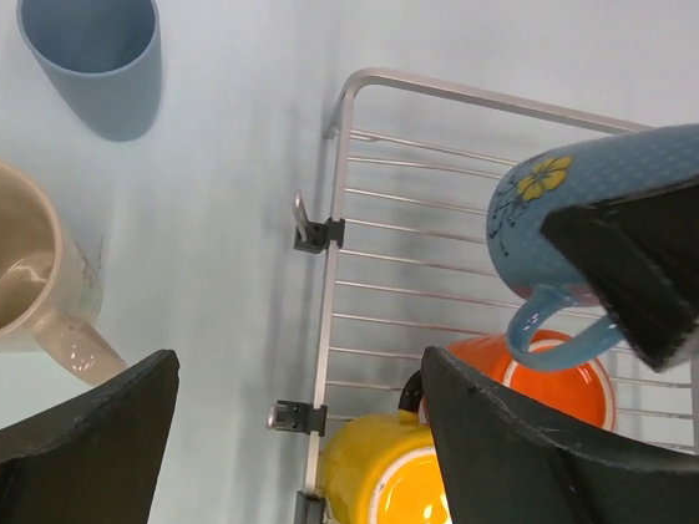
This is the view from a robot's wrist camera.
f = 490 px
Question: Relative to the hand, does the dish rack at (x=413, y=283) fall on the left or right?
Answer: right

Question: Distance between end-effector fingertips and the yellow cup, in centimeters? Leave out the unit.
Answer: 13

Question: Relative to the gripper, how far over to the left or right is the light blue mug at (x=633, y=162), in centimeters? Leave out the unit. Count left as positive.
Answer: -13

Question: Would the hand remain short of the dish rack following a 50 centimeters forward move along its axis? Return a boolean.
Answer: false

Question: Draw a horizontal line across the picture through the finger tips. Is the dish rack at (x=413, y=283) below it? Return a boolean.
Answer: false

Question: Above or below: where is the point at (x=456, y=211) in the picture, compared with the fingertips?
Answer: above

